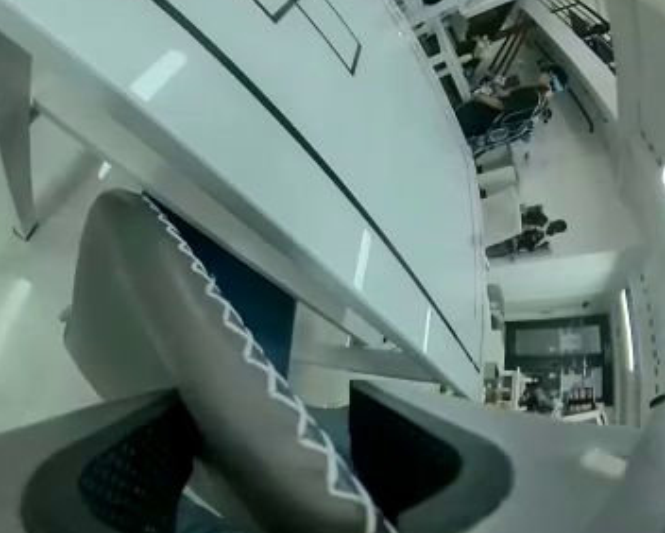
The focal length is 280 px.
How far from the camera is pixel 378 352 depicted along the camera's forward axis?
0.57 m

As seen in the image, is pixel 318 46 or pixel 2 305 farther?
pixel 2 305

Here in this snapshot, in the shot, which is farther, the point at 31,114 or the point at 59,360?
the point at 59,360

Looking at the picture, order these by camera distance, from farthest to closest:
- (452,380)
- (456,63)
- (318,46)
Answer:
(456,63) > (452,380) > (318,46)

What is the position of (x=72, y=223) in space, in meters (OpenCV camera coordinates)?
(-0.678, -0.108, 0.552)

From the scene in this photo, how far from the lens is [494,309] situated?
4935mm

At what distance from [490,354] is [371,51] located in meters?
1.25

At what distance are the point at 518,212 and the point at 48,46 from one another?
2466 millimetres

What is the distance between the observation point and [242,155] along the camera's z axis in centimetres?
10.7

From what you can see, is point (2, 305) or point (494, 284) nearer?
point (2, 305)

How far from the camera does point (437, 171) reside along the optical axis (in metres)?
0.37

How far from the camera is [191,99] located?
88 mm

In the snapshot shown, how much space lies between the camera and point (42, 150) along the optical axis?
18.84 inches

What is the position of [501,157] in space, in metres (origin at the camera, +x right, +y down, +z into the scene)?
(3.030, -1.831, 4.669)

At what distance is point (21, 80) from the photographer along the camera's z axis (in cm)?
11.5

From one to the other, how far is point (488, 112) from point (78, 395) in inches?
110.92

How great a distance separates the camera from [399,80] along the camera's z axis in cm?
31.1

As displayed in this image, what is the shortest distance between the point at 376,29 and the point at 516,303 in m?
5.99

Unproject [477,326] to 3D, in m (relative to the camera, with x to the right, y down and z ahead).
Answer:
(0.245, 0.100, 0.474)

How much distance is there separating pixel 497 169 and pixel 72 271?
5662 mm

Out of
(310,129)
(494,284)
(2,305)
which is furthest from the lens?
(494,284)

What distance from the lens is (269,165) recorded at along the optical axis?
119mm

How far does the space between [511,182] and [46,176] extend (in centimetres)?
547.1
